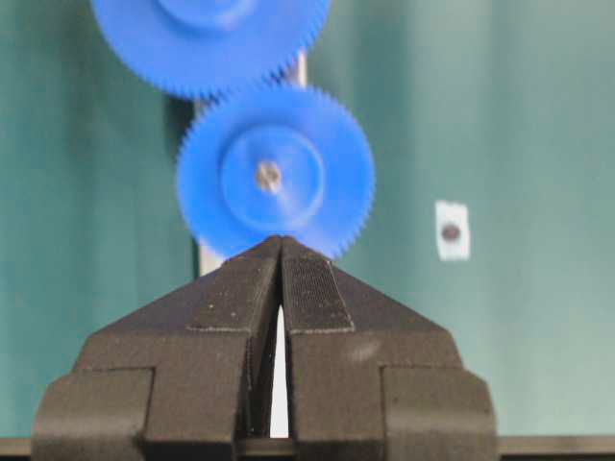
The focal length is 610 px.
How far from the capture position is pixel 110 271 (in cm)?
35.7

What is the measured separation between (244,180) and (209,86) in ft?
0.164

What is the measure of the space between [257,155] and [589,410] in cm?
22.6

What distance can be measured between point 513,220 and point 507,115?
0.061 metres

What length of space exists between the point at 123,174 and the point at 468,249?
205mm

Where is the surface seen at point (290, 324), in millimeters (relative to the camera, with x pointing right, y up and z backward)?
(-1, -17, -104)

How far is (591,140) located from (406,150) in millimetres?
104

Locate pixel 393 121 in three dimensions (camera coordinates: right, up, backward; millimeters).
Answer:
(57, 61, -357)

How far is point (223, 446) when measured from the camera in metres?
0.077

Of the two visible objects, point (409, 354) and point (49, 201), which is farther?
point (49, 201)

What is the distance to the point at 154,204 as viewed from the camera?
359mm

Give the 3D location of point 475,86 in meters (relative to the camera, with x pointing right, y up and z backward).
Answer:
(0.104, 0.081, -0.355)

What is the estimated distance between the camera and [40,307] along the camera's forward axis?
35.7 cm

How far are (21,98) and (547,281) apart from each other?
32.6 cm

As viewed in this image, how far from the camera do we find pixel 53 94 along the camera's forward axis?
14.51 inches

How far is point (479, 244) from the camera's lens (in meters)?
0.345

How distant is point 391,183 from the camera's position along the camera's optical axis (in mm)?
353

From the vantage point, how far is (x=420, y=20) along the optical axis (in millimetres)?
361

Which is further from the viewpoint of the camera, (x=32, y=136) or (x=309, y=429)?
(x=32, y=136)

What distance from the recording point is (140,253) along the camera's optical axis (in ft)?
1.171

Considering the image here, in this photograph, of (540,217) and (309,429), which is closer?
(309,429)
